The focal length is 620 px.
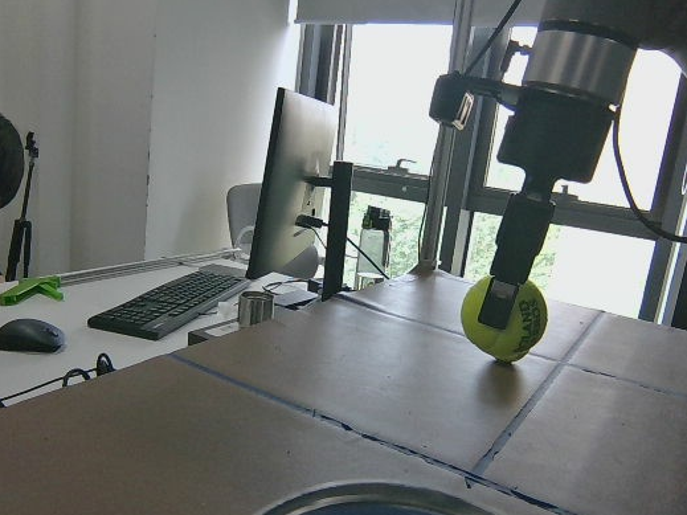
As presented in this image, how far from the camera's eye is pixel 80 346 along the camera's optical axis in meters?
0.99

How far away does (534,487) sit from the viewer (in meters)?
0.55

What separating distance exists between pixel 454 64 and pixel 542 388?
746 mm

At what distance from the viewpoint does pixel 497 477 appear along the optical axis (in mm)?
562

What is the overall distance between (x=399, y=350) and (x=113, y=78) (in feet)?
6.10

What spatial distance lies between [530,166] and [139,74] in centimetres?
206.4

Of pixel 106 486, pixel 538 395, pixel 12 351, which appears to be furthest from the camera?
pixel 12 351

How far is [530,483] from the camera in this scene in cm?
55.9

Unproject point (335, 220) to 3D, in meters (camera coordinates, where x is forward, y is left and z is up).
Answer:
(1.214, 0.016, 0.073)

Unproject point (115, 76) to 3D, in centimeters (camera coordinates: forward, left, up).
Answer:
(226.7, 83.5, 66.5)

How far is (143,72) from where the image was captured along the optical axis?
2.22m

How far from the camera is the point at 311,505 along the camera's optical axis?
48.6 cm

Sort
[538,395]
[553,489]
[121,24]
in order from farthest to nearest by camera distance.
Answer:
[121,24], [538,395], [553,489]

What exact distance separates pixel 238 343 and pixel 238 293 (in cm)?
58.2

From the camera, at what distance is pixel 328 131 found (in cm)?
131.1

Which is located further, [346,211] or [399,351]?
[346,211]

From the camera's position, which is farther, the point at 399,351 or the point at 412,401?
the point at 399,351

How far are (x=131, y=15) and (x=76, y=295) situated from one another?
4.419 ft

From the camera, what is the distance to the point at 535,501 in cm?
53.4

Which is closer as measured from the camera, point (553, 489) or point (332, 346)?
point (553, 489)

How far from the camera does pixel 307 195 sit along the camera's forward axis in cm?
123.4

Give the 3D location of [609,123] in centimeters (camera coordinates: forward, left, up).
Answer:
(43.5, -18.6, 9.4)

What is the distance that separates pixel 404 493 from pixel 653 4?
1.355 ft
